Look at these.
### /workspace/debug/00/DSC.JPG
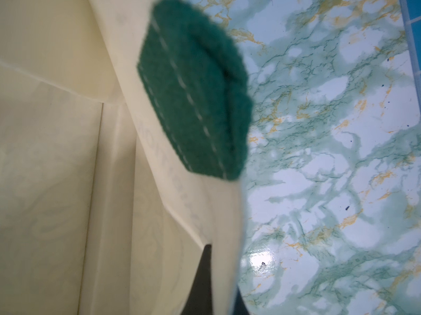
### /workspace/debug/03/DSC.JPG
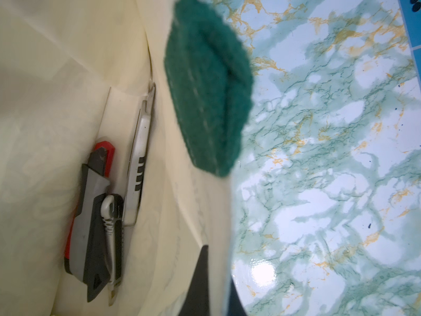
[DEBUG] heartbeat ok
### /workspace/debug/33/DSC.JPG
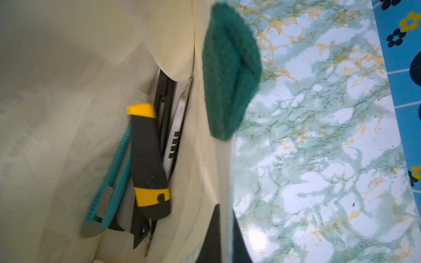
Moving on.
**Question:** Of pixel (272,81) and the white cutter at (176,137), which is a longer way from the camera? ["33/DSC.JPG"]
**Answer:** pixel (272,81)

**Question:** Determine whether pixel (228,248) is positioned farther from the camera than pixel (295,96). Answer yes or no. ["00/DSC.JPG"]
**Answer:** no

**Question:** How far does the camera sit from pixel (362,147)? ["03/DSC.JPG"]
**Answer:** 254 millimetres

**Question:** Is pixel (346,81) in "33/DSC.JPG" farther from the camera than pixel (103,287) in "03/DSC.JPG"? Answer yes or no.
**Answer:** yes

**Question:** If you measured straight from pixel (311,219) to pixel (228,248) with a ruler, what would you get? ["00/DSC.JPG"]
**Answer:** 202 millimetres

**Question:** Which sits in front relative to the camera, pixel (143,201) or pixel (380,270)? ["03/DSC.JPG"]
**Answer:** pixel (143,201)

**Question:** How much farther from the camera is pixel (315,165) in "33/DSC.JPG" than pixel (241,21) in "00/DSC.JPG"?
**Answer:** 35 millimetres

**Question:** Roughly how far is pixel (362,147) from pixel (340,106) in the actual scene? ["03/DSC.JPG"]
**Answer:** 62 millimetres

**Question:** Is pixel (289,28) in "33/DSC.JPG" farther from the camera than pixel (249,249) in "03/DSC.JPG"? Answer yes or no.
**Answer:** yes

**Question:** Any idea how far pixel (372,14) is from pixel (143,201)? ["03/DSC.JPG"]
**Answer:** 403 millimetres

